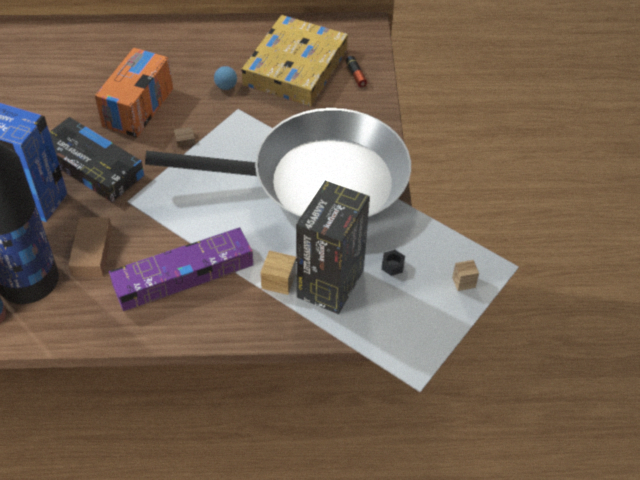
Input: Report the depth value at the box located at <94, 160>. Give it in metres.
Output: 1.45 m
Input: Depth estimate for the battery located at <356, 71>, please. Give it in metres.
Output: 1.61 m
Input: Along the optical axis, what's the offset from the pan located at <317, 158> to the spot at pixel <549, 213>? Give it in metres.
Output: 1.02 m
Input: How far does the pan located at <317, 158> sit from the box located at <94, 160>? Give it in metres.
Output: 0.35 m
